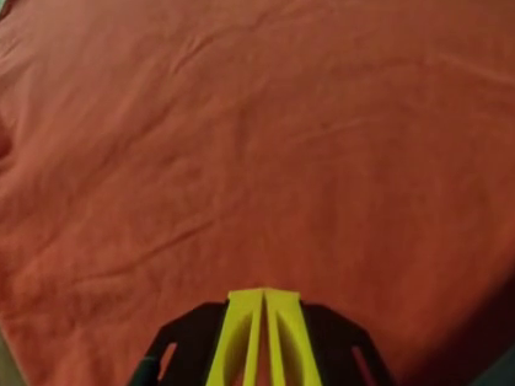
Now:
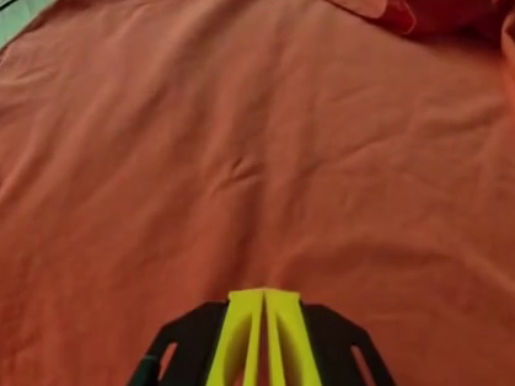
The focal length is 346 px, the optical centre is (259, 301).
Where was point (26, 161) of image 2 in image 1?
[24, 112]
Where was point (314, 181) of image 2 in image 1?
[255, 36]
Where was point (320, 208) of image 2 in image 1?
[264, 55]
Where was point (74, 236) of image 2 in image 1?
[70, 148]
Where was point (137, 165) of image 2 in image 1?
[108, 78]
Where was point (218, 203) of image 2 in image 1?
[176, 80]
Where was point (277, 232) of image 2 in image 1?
[229, 85]
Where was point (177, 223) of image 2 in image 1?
[146, 107]
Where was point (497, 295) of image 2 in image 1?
[461, 86]
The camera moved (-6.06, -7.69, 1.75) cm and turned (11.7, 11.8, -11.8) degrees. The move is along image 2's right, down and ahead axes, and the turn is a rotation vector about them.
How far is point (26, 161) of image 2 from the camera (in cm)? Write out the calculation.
Match in image 1: (24, 112)
Lens distortion: too large to triangulate
Depth by eye ≈ 28.1 cm
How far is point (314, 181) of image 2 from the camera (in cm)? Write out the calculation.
Match in image 1: (255, 36)
Lens distortion: too large to triangulate
Depth by eye ≈ 26.7 cm
